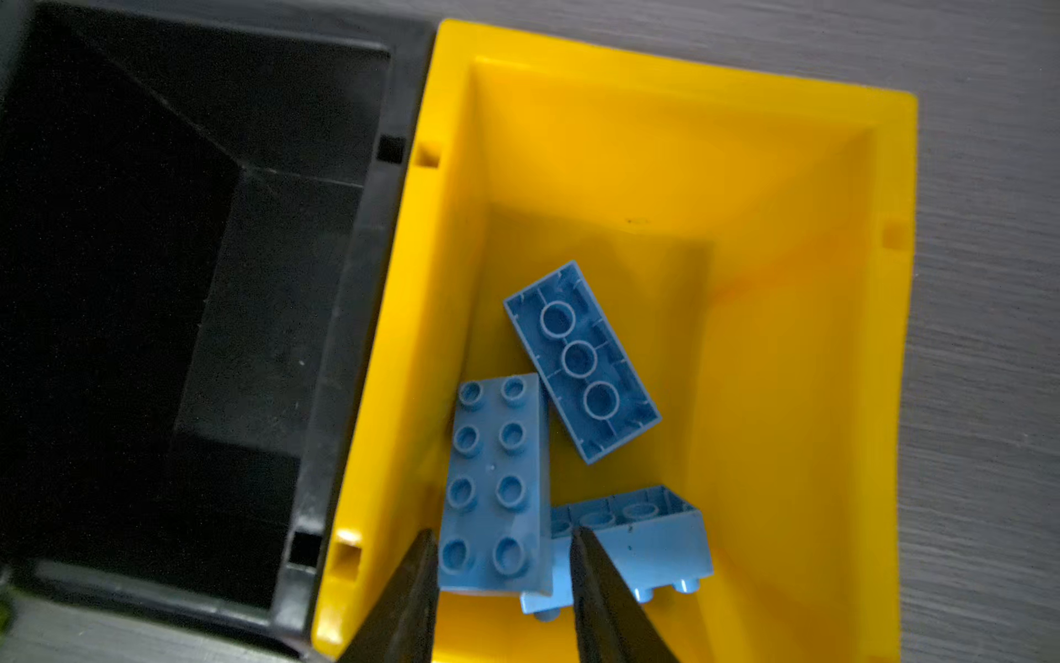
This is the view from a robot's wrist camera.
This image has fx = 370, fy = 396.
the blue studded plastic brick seen at (594,385) depth from viewpoint ... 13.0 centimeters
range to the yellow bin ... 12.4 centimeters
the blue studded plastic brick seen at (594,385) span across ... 3.0 centimeters
